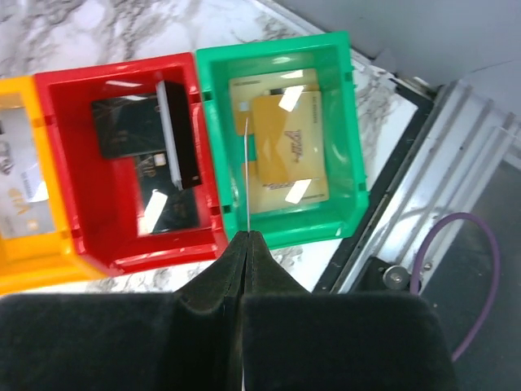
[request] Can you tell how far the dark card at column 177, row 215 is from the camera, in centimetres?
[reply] 33.1 centimetres
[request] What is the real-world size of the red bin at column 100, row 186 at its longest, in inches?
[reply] 7.0 inches
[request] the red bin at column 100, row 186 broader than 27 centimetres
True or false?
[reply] false
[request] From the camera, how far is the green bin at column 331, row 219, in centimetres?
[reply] 31.0 centimetres
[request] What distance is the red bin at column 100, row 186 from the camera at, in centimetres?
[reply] 29.6 centimetres
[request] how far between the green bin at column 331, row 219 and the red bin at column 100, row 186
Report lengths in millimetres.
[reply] 220 millimetres
